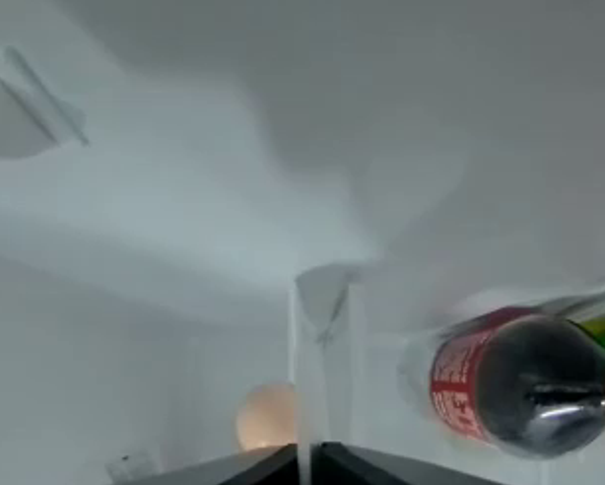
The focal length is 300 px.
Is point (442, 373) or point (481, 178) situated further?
point (442, 373)

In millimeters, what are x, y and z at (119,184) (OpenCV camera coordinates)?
(-52, -18, 80)

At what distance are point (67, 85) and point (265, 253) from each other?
3.51 inches

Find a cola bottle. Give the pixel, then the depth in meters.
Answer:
(546, 387), 0.127 meters

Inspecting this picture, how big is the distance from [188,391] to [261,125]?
38.3 centimetres

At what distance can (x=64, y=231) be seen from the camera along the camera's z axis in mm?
101

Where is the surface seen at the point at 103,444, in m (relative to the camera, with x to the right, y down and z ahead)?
(-0.175, 0.164, 0.191)

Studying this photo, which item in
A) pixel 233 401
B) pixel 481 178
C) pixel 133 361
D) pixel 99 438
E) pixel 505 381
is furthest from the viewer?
pixel 233 401

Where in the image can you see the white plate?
(314, 344)

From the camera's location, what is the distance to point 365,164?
77mm

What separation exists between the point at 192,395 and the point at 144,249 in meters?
0.311

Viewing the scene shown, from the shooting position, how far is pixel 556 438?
0.114 m

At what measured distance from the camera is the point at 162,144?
0.069 m

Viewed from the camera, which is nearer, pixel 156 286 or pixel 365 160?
pixel 365 160

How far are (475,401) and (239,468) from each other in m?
0.175

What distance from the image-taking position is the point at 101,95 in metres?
0.054

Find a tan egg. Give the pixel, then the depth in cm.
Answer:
[265, 418], 12.0 cm

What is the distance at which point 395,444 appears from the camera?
0.325 meters

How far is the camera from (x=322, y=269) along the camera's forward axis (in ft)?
0.469

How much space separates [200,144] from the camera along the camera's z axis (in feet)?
0.229
